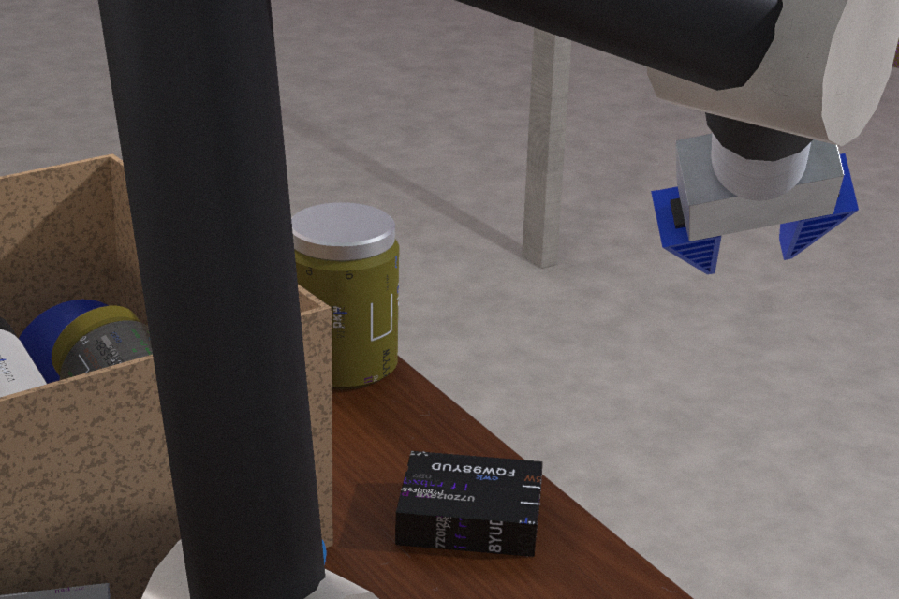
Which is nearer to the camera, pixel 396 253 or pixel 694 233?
pixel 694 233

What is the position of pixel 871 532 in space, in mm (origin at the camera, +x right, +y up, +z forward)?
(603, -333, 2230)

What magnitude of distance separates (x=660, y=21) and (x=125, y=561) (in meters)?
0.502

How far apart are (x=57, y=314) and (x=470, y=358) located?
63.51 inches

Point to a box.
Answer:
(469,504)

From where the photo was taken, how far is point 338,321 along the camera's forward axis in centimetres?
114.8

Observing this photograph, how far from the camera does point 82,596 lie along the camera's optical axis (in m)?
0.825

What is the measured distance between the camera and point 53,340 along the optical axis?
3.515 feet

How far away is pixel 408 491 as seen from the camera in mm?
1009

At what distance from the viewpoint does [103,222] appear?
1152 mm

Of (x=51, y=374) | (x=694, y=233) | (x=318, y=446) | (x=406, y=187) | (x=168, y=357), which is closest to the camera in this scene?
(x=168, y=357)

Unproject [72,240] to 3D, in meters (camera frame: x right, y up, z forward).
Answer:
(-0.276, 0.044, 1.142)

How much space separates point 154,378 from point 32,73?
10.822ft

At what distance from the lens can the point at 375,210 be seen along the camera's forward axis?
1.182 metres

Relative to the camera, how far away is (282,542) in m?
0.577

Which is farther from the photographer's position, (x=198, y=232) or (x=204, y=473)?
(x=204, y=473)

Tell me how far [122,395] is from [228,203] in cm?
38.2

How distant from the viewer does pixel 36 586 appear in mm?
873
